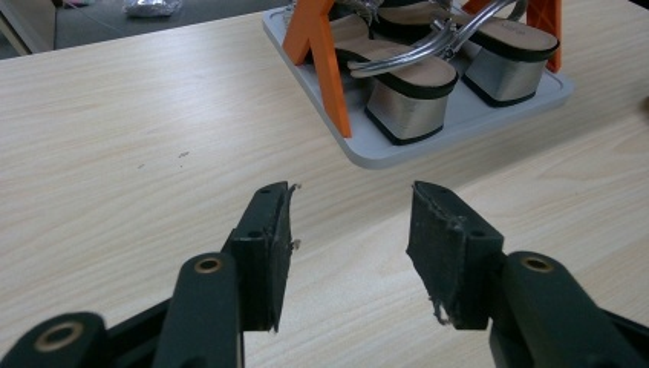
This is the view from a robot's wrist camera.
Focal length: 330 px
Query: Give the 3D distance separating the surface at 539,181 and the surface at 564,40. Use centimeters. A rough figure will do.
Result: Roughly 23 centimeters.
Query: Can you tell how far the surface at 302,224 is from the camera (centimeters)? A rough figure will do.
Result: The surface at 302,224 sits about 23 centimeters away.
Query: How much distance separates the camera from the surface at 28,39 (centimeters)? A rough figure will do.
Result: I'd say 127 centimeters.
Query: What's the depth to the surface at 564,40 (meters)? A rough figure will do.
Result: 0.38 meters, roughly.
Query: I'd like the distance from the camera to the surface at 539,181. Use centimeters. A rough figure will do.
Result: The surface at 539,181 sits about 26 centimeters away.
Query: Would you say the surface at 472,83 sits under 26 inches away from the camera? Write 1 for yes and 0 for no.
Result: 1
